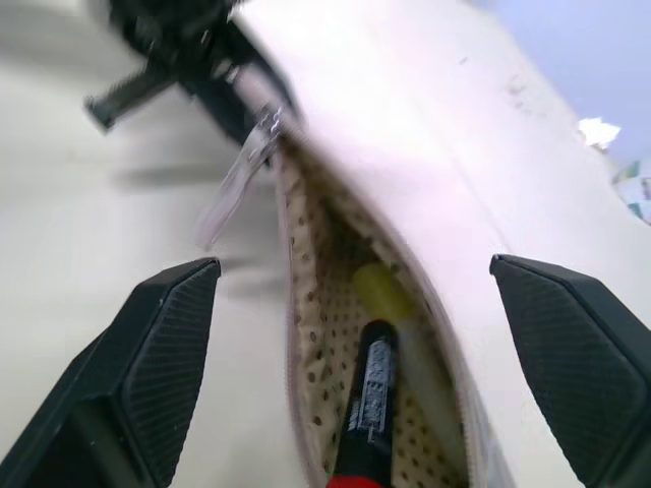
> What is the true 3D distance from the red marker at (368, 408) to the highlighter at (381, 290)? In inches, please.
2.6 inches
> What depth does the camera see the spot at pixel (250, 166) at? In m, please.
0.166 metres
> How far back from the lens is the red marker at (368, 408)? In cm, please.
16.5 centimetres
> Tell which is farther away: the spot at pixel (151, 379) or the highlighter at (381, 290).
The highlighter at (381, 290)
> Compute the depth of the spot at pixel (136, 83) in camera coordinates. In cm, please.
18.7 centimetres
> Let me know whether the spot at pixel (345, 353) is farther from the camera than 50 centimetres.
No
